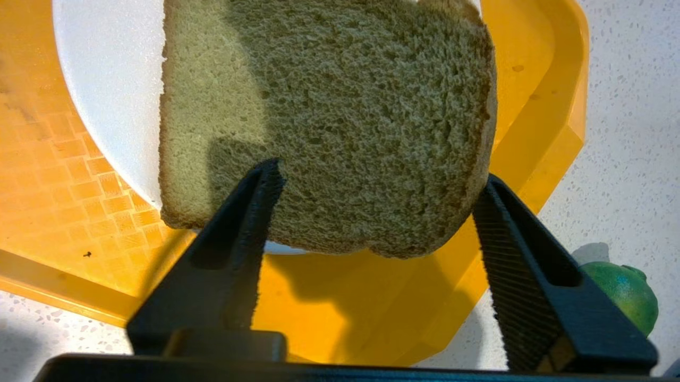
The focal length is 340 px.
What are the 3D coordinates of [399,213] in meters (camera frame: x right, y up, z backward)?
(0.021, -0.007, -0.122)

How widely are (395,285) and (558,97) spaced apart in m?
0.167

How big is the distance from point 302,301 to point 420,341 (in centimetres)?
8.2

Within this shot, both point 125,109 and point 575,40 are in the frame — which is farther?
point 575,40

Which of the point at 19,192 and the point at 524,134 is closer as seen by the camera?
the point at 19,192

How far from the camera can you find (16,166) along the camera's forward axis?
153mm

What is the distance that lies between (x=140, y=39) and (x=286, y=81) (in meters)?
0.070

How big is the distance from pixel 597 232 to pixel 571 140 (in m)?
0.108

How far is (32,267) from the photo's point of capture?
0.165 metres

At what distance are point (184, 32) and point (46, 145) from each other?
9.0 centimetres

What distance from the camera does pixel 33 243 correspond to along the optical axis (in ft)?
0.539

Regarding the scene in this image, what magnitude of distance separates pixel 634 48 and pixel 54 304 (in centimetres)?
39.8

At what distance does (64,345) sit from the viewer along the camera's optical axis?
7.36 inches

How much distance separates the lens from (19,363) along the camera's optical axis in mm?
183

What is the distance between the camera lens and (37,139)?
6.01 inches

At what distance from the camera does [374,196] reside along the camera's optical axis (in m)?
0.123

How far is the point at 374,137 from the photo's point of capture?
0.116m

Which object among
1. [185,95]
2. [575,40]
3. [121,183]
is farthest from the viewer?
[575,40]

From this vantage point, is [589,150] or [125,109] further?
[589,150]

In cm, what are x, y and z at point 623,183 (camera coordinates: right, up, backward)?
(22.8, 0.8, -27.2)

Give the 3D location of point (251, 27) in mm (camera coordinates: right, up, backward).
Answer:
(-31, 59, -120)

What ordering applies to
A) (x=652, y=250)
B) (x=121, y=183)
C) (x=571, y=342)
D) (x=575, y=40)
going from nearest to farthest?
(x=571, y=342)
(x=121, y=183)
(x=575, y=40)
(x=652, y=250)

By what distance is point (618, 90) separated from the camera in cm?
25.1
